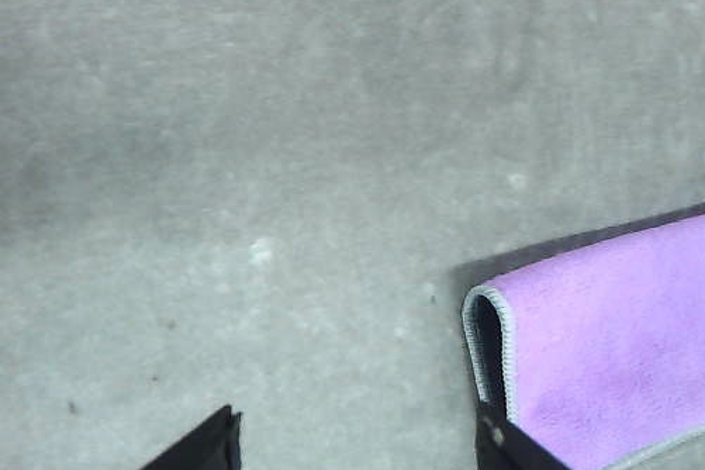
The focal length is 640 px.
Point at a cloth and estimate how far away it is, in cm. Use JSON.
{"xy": [645, 337], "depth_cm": 32.1}
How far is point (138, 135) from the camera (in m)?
0.23
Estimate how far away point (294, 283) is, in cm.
25.8
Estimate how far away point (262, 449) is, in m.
0.25
